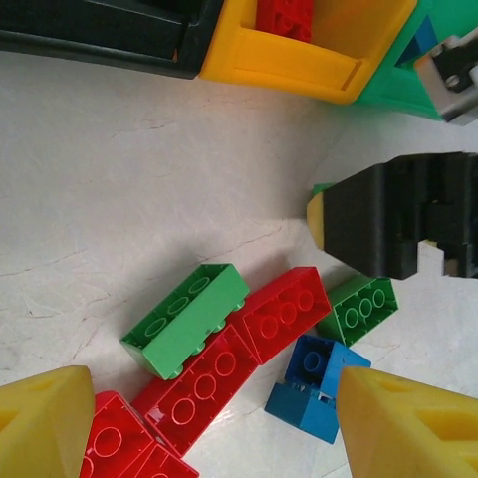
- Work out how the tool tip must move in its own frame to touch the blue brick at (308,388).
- Right: 5.7 cm / down: 11.1 cm / forward: 10.3 cm
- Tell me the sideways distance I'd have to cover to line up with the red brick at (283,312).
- Right: 4.2 cm
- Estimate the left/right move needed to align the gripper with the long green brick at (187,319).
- Left: 1.2 cm
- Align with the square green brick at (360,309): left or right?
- Right
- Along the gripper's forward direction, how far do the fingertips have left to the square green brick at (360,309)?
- 15.9 cm
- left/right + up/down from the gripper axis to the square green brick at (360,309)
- Right: 10.5 cm / down: 9.3 cm
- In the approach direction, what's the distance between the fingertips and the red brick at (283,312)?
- 12.5 cm
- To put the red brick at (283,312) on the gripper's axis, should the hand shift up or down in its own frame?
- Down
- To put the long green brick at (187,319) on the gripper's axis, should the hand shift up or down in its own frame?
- Down
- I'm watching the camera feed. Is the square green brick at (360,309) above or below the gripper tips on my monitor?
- Above
